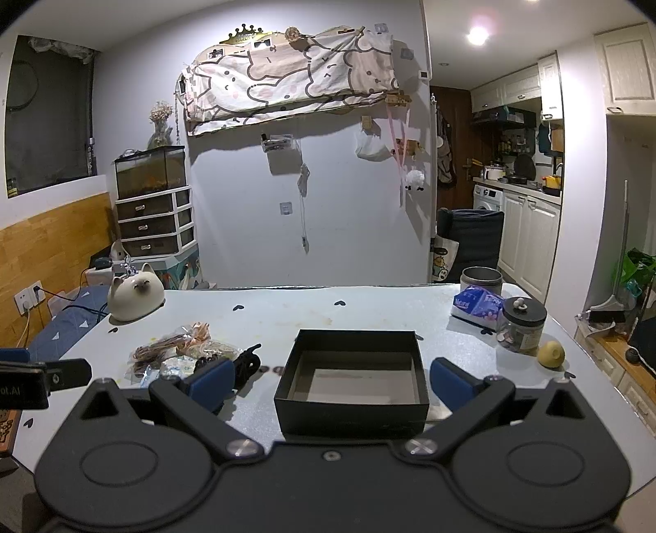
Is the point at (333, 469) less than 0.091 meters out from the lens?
yes
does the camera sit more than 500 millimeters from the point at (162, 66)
yes
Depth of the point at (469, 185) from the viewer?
In this image, the depth of the point at (469, 185) is roughly 315.3 centimeters.
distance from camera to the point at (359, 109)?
Looking through the camera, the point at (359, 109) is about 115.7 centimeters away.
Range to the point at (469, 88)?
From the viewpoint of this photo, the point at (469, 88) is 267.6 centimeters away.
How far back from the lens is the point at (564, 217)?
Relative to the camera, the point at (564, 217) sits at a depth of 156.6 centimeters.
